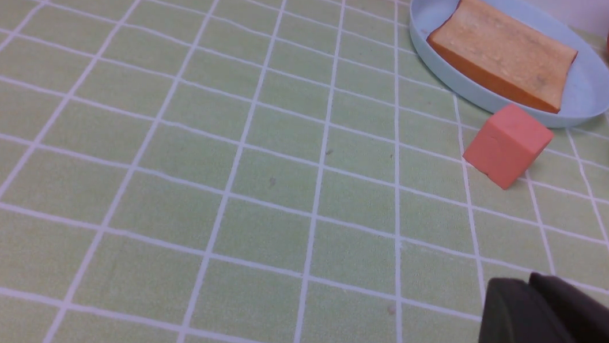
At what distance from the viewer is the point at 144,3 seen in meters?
0.366

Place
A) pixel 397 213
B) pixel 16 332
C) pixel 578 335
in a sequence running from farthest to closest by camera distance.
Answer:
1. pixel 397 213
2. pixel 16 332
3. pixel 578 335

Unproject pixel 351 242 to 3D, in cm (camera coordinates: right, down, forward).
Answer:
(2.4, 3.7, 26.6)

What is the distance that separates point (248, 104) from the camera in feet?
1.052

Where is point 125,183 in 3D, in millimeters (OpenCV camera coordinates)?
(-86, 6, 256)

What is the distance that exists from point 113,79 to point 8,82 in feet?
0.168

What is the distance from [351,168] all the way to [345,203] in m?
0.029

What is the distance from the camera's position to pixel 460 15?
0.443 m

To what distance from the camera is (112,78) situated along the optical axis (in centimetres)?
30.5

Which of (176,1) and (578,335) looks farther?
(176,1)

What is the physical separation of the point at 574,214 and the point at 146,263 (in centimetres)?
26.4

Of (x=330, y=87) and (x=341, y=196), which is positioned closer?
(x=341, y=196)

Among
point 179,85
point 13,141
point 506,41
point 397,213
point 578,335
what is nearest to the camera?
point 578,335

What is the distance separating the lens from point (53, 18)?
32.8cm

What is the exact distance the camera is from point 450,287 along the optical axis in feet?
0.863

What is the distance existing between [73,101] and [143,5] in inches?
4.33

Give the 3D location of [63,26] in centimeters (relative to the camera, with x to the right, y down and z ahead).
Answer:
(-14.6, -8.8, 32.5)

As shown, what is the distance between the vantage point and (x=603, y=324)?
0.306ft

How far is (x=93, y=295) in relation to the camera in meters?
0.213

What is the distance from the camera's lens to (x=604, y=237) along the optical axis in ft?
1.060

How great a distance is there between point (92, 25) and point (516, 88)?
0.298 meters

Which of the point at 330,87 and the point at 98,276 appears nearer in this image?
the point at 98,276

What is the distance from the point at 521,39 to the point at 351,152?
22.7 cm
